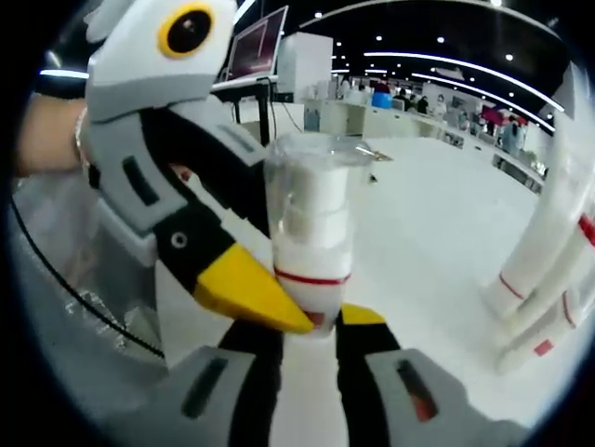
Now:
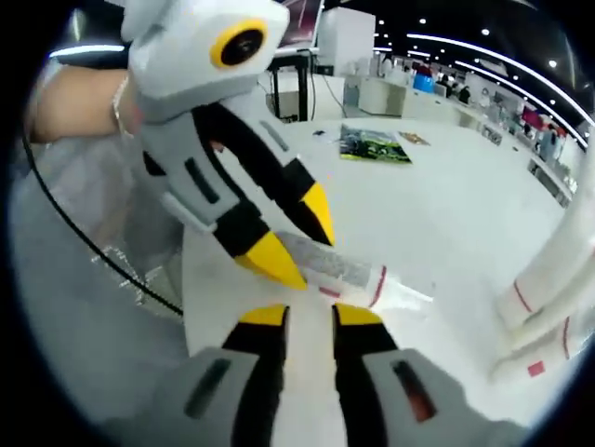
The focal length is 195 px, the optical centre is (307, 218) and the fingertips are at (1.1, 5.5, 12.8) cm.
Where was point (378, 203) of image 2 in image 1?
[349, 222]
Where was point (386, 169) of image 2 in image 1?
[352, 188]
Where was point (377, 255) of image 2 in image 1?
[355, 268]
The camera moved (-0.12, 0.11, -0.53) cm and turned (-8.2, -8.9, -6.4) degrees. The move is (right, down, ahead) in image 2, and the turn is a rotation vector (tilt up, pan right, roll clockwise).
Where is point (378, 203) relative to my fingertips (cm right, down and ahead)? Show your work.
In image 1: (349, 222)
Lens distortion: small
Without the rotation = (349, 222) rotated by (8.2, 8.9, 6.4) degrees = (383, 200)
Shift in x = 383 - 378 = 5 px, too small to triangulate
Depth by eye ~ 21.1 cm
Right of the camera ~ 8.1 cm
Down from the camera ~ -1.7 cm
From the fingertips = (right, down, depth) - fingertips = (8.1, -1.7, 21.1) - (1.1, 5.5, 12.8) = (7.0, -7.2, 8.3) cm
If I closed now, would that point be between the fingertips? no
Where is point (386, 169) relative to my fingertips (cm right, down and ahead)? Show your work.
In image 1: (352, 188)
Lens distortion: small
Without the rotation = (352, 188) rotated by (8.2, 8.9, 6.4) degrees = (392, 164)
Shift in x = 392 - 386 = 6 px, too small to triangulate
Depth by eye ~ 26.8 cm
Right of the camera ~ 11.7 cm
Down from the camera ~ -7.4 cm
From the fingertips = (right, down, depth) - fingertips = (11.7, -7.4, 26.8) - (1.1, 5.5, 12.8) = (10.6, -12.9, 14.0) cm
If I closed now, would that point be between the fingertips? no
